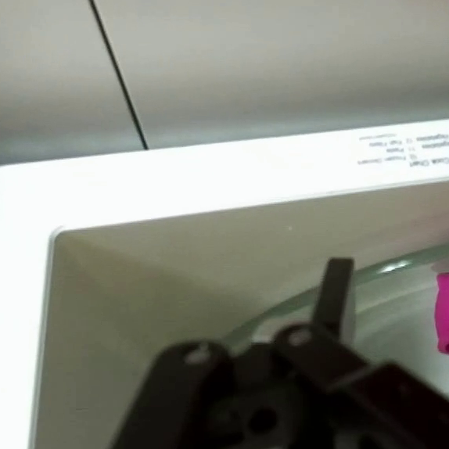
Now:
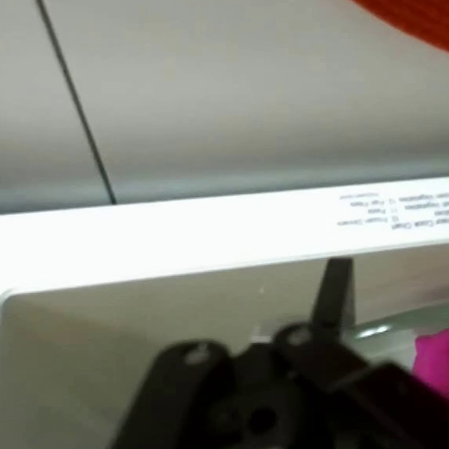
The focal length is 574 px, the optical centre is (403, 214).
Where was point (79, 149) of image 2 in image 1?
[113, 101]
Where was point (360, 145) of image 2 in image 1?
[377, 90]
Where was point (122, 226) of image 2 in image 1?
[157, 169]
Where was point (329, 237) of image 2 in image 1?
[350, 175]
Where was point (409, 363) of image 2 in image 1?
[431, 304]
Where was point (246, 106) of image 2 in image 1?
[267, 53]
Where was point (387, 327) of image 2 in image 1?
[407, 262]
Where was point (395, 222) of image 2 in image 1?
[413, 160]
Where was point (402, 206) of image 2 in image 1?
[419, 145]
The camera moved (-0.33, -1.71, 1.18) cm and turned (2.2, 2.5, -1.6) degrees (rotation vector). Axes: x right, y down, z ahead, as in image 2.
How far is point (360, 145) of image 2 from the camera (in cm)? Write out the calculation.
Match in image 1: (377, 90)
Lens distortion: small
Corrected for the turn = (377, 90) rotated by (-2.2, -2.5, 1.6) degrees = (355, 112)
Shift in y = 112 - 145 = -33 px
Pixels from centre = 112 - 214 = -102 px
Depth = (focal length * move down - pixels from centre * move ahead) / shift = (574 * (-1.71) - (-102) * 1.18) / (-33) = (-981.54 - (-120.36)) / (-33) = -861.18 / (-33) = 26.1 cm
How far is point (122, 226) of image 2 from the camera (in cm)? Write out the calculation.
Match in image 1: (157, 169)
Lens distortion: small
Corrected for the turn = (157, 169) rotated by (-2.2, -2.5, 1.6) degrees = (129, 183)
Shift in y = 183 - 226 = -43 px
Pixels from centre = 183 - 214 = -31 px
Depth = (focal length * move down - pixels from centre * move ahead) / shift = (574 * (-1.71) - (-31) * 1.18) / (-43) = (-981.54 - (-36.58)) / (-43) = -944.96 / (-43) = 22.0 cm
